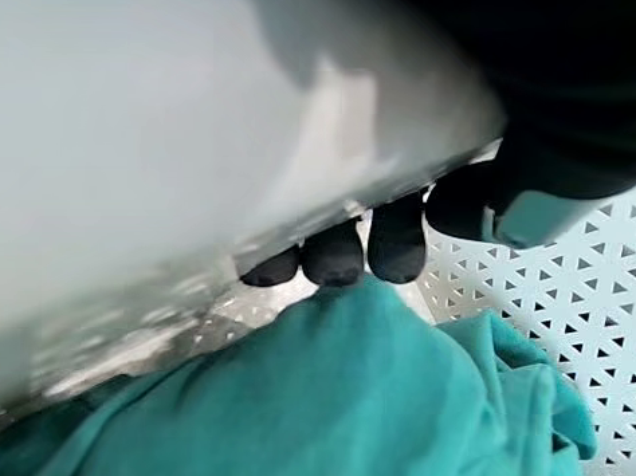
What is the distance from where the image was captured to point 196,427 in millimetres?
79

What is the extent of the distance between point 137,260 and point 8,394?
51 mm

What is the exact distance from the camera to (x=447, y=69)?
0.07 meters

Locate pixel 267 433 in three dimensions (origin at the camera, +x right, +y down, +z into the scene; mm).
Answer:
(-9, 37, 78)

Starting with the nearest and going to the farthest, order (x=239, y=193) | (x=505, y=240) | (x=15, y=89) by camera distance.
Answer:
(x=15, y=89), (x=239, y=193), (x=505, y=240)

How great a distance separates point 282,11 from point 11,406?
0.10 m

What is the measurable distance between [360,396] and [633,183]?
0.06m

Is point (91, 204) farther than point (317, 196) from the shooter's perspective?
No

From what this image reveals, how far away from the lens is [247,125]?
2.47 inches

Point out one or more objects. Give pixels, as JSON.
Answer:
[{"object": "teal garment", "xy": [313, 435]}]

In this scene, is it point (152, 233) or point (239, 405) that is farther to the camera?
point (239, 405)

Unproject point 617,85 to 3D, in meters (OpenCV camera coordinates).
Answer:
(0.040, -0.020, 0.057)

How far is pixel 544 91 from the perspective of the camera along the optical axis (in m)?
0.06

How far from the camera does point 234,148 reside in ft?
0.21

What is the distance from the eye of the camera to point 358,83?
2.77 inches

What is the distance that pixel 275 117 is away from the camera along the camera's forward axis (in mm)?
66

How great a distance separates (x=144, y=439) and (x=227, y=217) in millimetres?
46

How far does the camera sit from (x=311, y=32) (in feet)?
0.21
